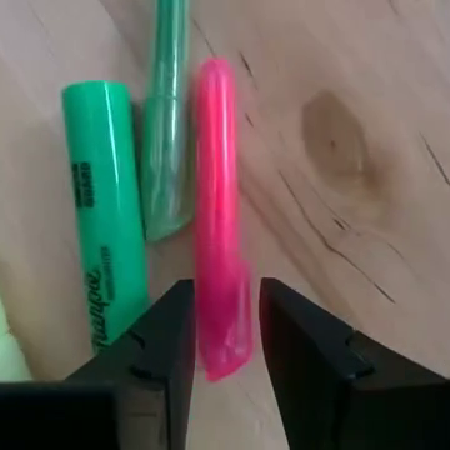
Operator: Please say whether the green pen at (166,173) lies to the right of the robot's hand. True or false?
Robot: false
Operator: Give the up/down error between the gripper's forward axis and the pink marker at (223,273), measured in the wrist camera view. [millimeters] Number only. Count up as positive.
Robot: 7
Operator: The pink marker, left or right of the fingertips, and how much? [millimeters] Number only. Count right as positive.
Robot: -3
Operator: If the hand keeps moving straight where it points, how far until the fingertips are level with the green pen at (166,173)? [millimeters] Number only.
Robot: 12
Operator: In the wrist cam view, is the green pen at (166,173) up or down from where the gripper points, and by how much? [millimeters] Number only. Positive means up.
Robot: 30
